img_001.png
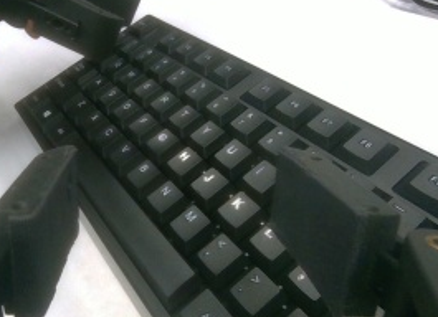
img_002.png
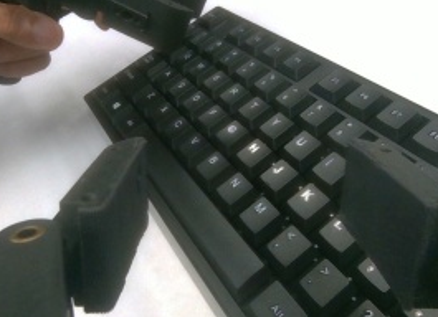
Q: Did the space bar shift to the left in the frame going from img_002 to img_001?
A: Yes
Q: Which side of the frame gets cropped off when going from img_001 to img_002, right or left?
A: Right
